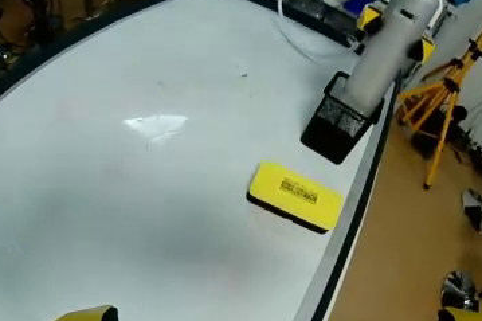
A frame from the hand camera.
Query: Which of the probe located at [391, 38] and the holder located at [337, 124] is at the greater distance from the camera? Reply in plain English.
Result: It's the holder.
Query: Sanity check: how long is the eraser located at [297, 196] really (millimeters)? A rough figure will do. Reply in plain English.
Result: Around 111 mm long.
